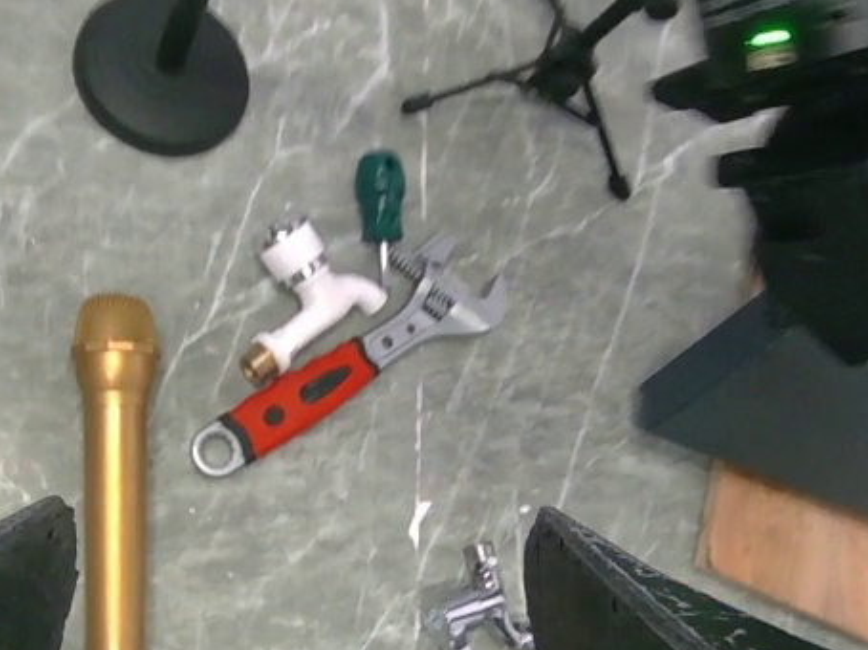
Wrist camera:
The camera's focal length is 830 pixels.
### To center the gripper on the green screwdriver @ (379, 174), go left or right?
Right.

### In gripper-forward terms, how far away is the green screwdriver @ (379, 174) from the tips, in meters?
0.386 meters.

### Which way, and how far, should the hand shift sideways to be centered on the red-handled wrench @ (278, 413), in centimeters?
3.1 centimeters left.

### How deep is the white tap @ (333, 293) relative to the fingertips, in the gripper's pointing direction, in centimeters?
31.1 centimeters.

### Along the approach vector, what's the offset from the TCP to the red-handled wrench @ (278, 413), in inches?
9.5 inches.

